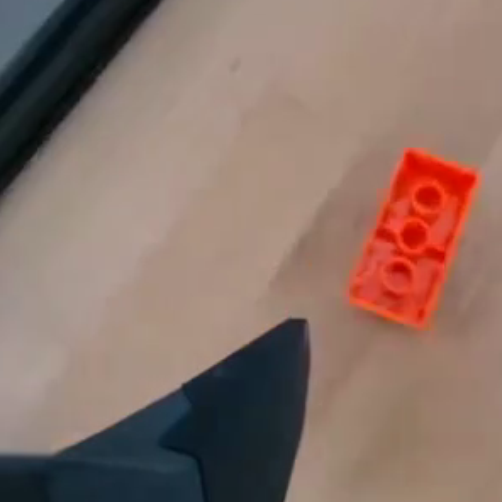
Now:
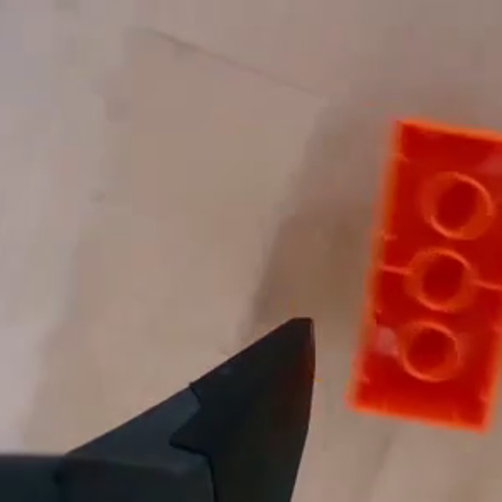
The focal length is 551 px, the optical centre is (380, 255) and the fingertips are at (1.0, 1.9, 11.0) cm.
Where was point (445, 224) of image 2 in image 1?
[419, 206]
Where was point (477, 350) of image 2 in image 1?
[423, 279]
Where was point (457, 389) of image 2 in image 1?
[406, 300]
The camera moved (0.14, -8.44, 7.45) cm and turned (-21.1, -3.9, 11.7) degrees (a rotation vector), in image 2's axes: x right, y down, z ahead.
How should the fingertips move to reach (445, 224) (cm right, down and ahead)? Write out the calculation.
In image 1: (419, 206)
Lens distortion: small
With the camera's turn undone = (419, 206) rotated by (21.1, 3.9, -11.7) degrees = (429, -28)
Disparity in y = -28 - 224 = -252 px
Pixels from centre = -28 - 255 = -283 px
Depth = (focal length * move down - pixels from centre * move ahead) / disparity = (551 * (-8.44) - (-283) * 7.45) / (-252) = (-4650.44 - (-2108.35)) / (-252) = -2542.09 / (-252) = 10.1 cm
Right of the camera = (x - centre x) * depth / focal length = (445 - 380) * 10.1 / 551 = 1.2 cm
Down from the camera = (y - centre y) * depth / focal length = (224 - 255) * 10.1 / 551 = -0.6 cm
From the fingertips = (right, down, depth) - fingertips = (1.2, -0.6, 10.1) - (1.0, 1.9, 11.0) = (0.2, -2.5, -0.9) cm
Would closing now pinch that exact spot? no
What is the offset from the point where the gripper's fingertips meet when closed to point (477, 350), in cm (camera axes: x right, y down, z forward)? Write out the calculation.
In image 1: (423, 279)
Lens distortion: small
With the camera's turn undone = (423, 279) rotated by (21.1, 3.9, -11.7) degrees = (447, 56)
Disparity in y = 56 - 350 = -294 px
Pixels from centre = 56 - 255 = -199 px
Depth = (focal length * move down - pixels from centre * move ahead) / disparity = (551 * (-8.44) - (-199) * 7.45) / (-294) = (-4650.44 - (-1482.55)) / (-294) = -3167.89 / (-294) = 10.8 cm
Right of the camera = (x - centre x) * depth / focal length = (477 - 380) * 10.8 / 551 = 1.9 cm
Down from the camera = (y - centre y) * depth / focal length = (350 - 255) * 10.8 / 551 = 1.9 cm
From the fingertips = (right, down, depth) - fingertips = (1.9, 1.9, 10.8) - (1.0, 1.9, 11.0) = (0.9, 0.0, -0.2) cm
Would closing now pinch that exact spot? yes
